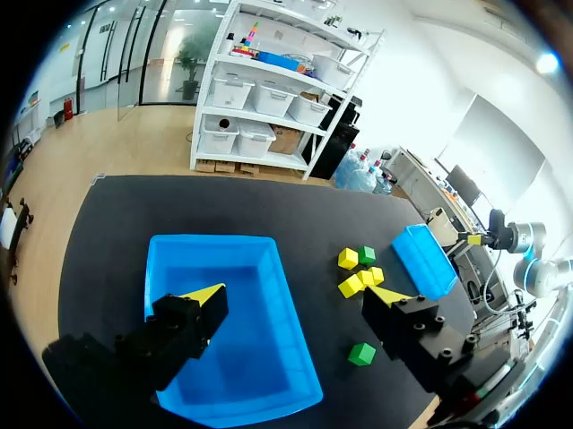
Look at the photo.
Tell me the distance from the camera to pixel <366, 227>. [centimeters] Round it. Reply in plain English. -> About 49 centimetres from the camera.
Depth of pixel <193, 210> from the viewer in centimeters? Round it. Reply in plain English. -> Roughly 32 centimetres from the viewpoint.
Quick one: depth of pixel <175, 133> in centimeters? Round it. Reply in plain English. -> I'd estimate 166 centimetres.
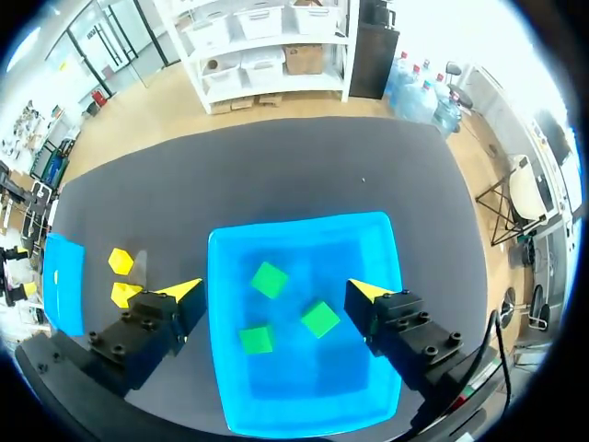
Tell me the distance from the camera to pixel <247, 278>. [centimeters] Round it. Reply in plain English. -> About 22 centimetres from the camera.
Depth of pixel <188, 243> from the viewer in centimeters? Round it. Reply in plain English. -> Roughly 25 centimetres from the viewpoint.
Quick one: depth of pixel <194, 299> in centimeters? Round it. Reply in plain English. -> I'd estimate 9 centimetres.
